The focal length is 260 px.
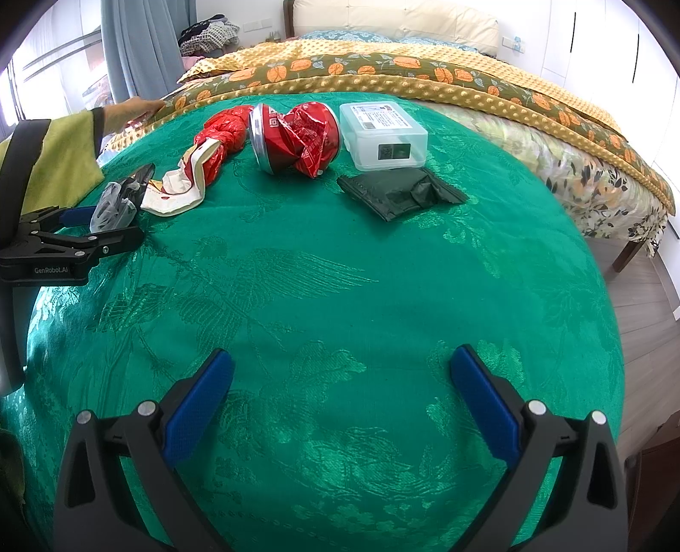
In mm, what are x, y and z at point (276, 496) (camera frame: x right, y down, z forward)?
(-25, 85, 73)

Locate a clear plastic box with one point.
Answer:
[384,135]

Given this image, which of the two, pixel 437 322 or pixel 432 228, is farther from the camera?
pixel 432 228

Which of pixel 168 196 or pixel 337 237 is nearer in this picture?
pixel 337 237

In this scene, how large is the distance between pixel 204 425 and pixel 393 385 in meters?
0.077

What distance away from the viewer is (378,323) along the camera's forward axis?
0.118 meters

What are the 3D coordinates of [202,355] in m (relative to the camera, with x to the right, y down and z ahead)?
(-0.065, 0.037, 0.109)

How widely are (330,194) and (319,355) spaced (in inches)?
4.39

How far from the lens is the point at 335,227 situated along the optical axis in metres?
0.156

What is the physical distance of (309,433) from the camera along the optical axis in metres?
0.090

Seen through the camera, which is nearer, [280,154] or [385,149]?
[280,154]

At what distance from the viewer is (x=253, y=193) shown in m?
0.180

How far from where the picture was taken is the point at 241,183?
19.0 cm

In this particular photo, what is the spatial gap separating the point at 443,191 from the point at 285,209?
0.357 feet

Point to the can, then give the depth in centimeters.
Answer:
(294, 137), 15.3 centimeters

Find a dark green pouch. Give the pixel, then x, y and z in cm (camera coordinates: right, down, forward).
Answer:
(401, 191), at (3.7, -5.2, 15.1)

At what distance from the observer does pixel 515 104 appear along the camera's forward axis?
0.341 metres

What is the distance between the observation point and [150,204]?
0.154 meters

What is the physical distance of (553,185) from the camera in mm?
416

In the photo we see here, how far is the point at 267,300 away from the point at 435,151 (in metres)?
0.203
